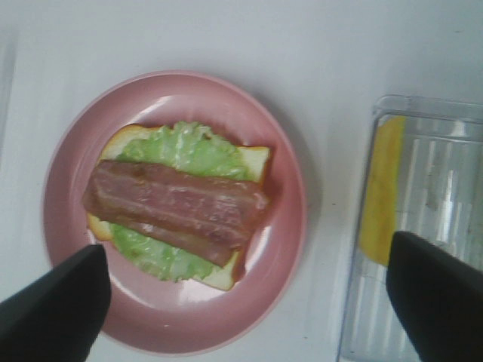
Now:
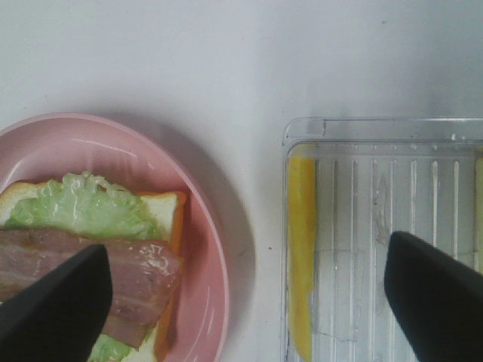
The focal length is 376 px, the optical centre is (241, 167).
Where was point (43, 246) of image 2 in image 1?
[152, 177]
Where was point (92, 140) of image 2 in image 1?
[195, 98]
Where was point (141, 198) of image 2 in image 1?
[238, 148]
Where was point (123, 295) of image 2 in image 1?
[215, 222]
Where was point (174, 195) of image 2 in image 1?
[267, 149]
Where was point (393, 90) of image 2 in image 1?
[455, 84]
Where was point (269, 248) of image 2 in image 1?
[333, 204]
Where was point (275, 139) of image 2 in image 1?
[350, 114]
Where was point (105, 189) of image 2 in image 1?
[209, 138]
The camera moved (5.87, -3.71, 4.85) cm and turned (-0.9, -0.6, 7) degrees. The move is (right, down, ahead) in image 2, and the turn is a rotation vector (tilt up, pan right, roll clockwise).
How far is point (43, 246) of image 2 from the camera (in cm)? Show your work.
Same point in image 1: (152, 177)
Lens distortion: small
Corrected for the turn = (152, 177) rotated by (0.9, 0.6, -7) degrees = (158, 182)
Parallax in x = 158 - 43 = 115 px
Pixels from centre = 158 - 241 = -83 px
Depth = (focal length · move right - pixels from centre · move ahead) / parallax = (376 · 5.87 - (-83) · 4.85) / 115 = (2207.12 - (-402.55)) / 115 = 2609.67 / 115 = 22.7 cm
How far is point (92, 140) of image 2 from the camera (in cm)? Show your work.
Same point in image 1: (195, 98)
Lens distortion: small
Corrected for the turn = (195, 98) rotated by (0.9, 0.6, -7) degrees = (190, 98)
Parallax in x = 190 - 92 = 98 px
Pixels from centre = 190 - 241 = -51 px
Depth = (focal length · move right - pixels from centre · move ahead) / parallax = (376 · 5.87 - (-51) · 4.85) / 98 = (2207.12 - (-247.35)) / 98 = 2454.47 / 98 = 25.0 cm
